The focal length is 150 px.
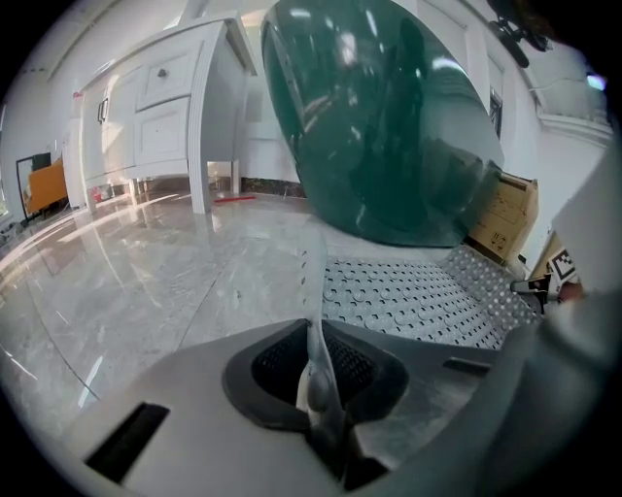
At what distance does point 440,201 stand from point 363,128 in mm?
322

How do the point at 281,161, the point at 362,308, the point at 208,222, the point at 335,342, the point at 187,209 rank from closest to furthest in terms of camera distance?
1. the point at 335,342
2. the point at 362,308
3. the point at 208,222
4. the point at 187,209
5. the point at 281,161

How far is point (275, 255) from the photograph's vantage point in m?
0.318

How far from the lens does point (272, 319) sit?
0.607 ft

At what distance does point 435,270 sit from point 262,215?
0.607m

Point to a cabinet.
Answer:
(166, 98)

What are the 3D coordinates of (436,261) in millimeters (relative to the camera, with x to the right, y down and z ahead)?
(426, 43, 400)

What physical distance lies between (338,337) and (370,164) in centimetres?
37.9

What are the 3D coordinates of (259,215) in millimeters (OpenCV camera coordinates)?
(-182, -122, 524)

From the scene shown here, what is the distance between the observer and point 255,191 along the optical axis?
0.877m

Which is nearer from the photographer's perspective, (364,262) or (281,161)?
(364,262)

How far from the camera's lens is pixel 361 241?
1.490 feet

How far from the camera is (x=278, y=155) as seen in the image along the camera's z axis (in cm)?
77.6

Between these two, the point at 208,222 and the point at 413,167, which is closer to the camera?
the point at 413,167

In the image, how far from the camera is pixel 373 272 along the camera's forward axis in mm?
309

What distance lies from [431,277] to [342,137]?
0.421 meters

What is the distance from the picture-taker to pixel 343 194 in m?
0.406

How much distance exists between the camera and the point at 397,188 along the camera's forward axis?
33.7 centimetres
